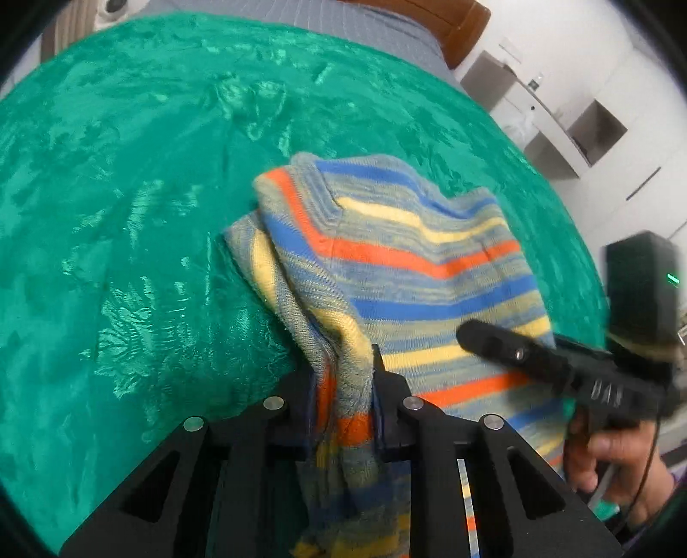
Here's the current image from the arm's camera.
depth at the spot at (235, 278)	10.9 centimeters
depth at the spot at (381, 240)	14.0 centimeters
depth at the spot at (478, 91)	107.5 centimeters
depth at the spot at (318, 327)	10.2 centimeters
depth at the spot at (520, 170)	41.0 centimeters
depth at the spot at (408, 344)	12.4 centimeters
